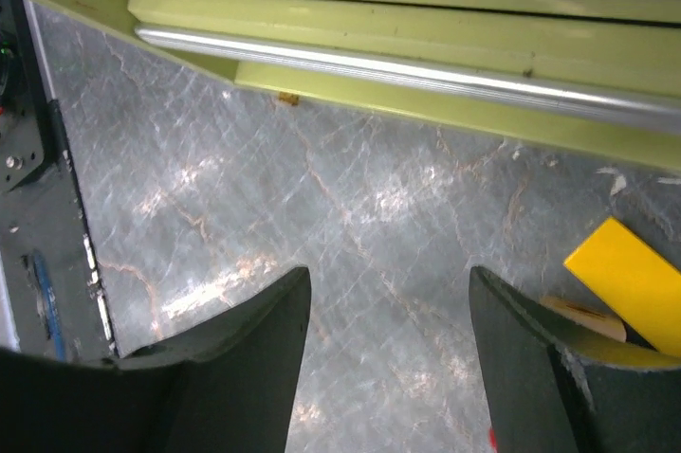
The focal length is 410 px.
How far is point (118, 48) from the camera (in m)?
0.296
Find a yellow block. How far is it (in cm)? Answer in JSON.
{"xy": [653, 297], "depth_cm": 14.6}
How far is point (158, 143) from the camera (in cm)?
27.6
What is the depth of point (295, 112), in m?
0.229
